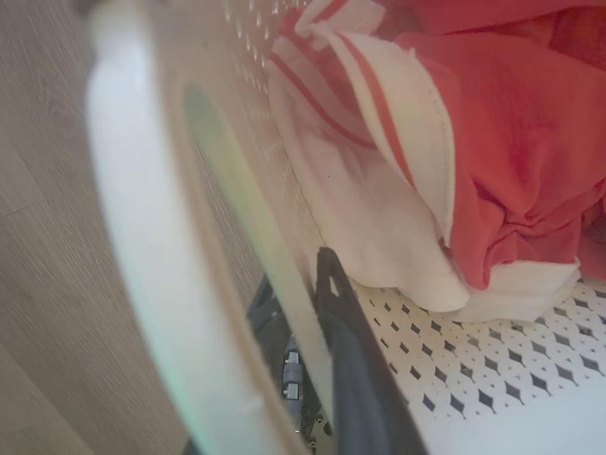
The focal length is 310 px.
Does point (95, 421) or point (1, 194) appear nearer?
point (1, 194)

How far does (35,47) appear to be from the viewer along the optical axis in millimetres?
350

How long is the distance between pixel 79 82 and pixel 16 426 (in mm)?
597

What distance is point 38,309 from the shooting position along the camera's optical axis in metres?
0.465

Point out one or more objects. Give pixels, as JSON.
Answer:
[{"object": "white handle", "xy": [133, 222]}]

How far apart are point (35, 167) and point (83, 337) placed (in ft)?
0.856

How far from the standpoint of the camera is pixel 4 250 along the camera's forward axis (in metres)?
0.432

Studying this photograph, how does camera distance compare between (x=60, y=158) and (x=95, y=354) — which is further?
(x=95, y=354)

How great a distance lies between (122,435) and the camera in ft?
1.802

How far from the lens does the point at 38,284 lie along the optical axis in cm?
45.1

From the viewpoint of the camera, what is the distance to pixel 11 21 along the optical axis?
0.341 meters

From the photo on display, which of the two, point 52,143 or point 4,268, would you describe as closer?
point 52,143

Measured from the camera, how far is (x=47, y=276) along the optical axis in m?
0.448

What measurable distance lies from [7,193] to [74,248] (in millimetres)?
108

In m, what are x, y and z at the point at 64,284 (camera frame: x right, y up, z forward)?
(-0.347, -0.083, 0.453)

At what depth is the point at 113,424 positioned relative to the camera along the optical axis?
1.773ft

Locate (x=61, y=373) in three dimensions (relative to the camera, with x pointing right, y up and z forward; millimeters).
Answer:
(-388, -234, 501)

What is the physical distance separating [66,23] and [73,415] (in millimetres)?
597
